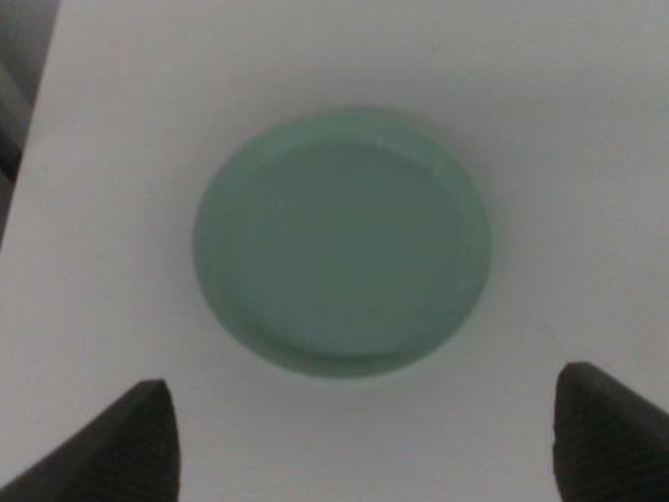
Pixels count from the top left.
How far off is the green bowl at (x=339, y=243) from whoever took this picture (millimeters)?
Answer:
416
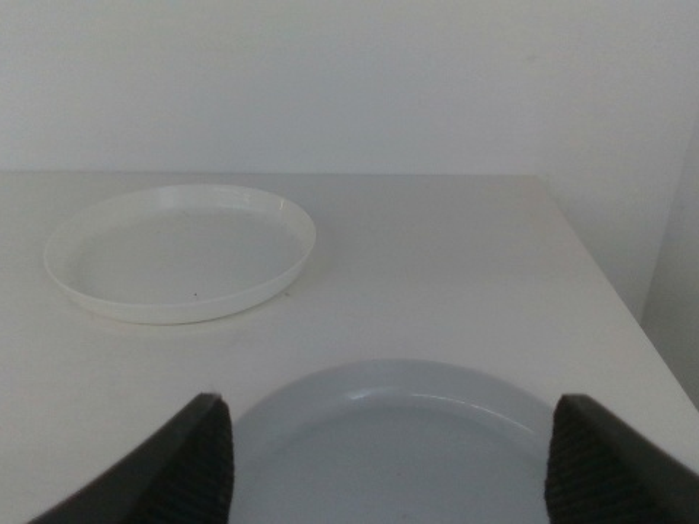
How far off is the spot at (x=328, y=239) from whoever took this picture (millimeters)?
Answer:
520
